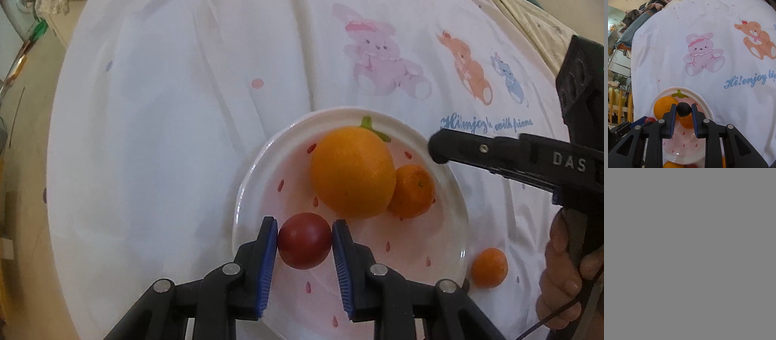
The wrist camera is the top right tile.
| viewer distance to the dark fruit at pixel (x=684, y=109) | 11.5 cm |
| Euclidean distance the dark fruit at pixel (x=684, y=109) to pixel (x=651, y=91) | 18.3 cm |
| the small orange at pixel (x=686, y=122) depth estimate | 14.1 cm |
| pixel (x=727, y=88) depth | 14.5 cm |
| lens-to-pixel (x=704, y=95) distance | 16.7 cm |
